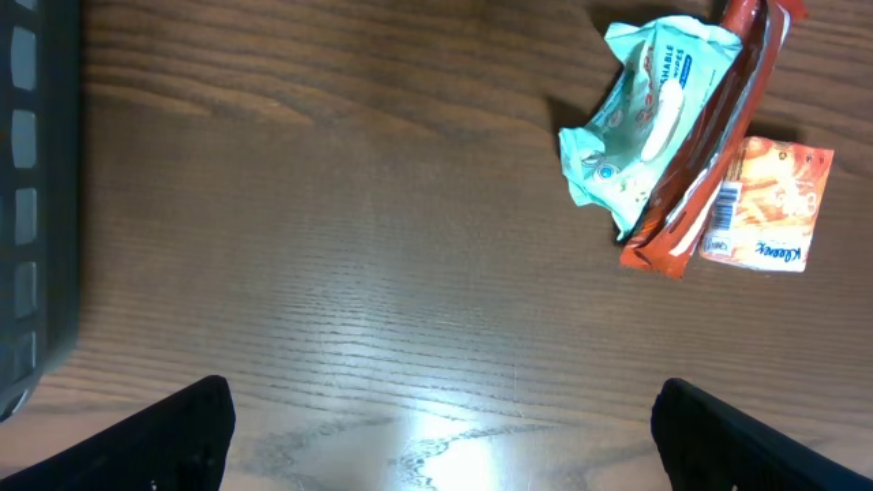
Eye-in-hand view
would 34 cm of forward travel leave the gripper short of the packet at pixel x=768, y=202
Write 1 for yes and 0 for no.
0
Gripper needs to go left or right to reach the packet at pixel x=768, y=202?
right
